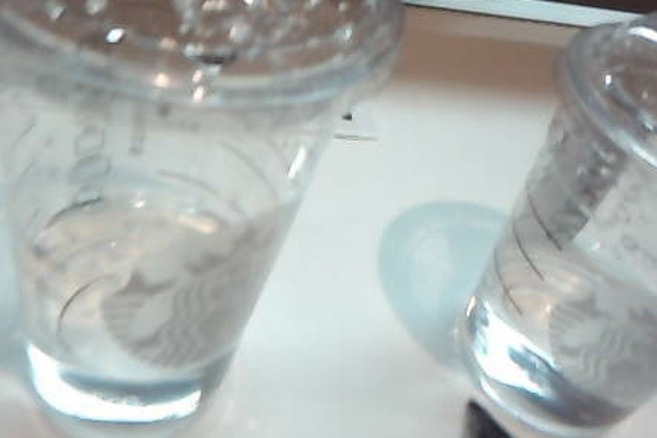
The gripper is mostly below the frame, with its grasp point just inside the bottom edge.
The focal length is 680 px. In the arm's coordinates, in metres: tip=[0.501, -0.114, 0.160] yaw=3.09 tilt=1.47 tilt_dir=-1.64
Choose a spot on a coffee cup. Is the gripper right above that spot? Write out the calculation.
Coffee cup: pixel (162, 166)
Going straight down, the gripper lands: below the image
Error right in the image ≈ -0.012 m
Error up in the image ≈ 0.052 m
Image right, in the arm's axes = (cos(yaw), sin(yaw)) = (cos(3.09), sin(3.09)) = (-0.999, 0.052)
Image up, in the arm's axes = (-sin(yaw), cos(yaw)) = (-0.052, -0.999)
Move = error right × image right + error up × image up = -0.012 × (-0.999, 0.052) + 0.052 × (-0.052, -0.999) = (0.009, -0.053) m
Target = tip + move = (0.501, -0.114) + (0.009, -0.053) = (0.510, -0.167) m
Length of the move = √(0.009² + (-0.053)²) = 0.054 m
Lined up (within 0.02 m)? 0.054 ≥ 0.02, so no
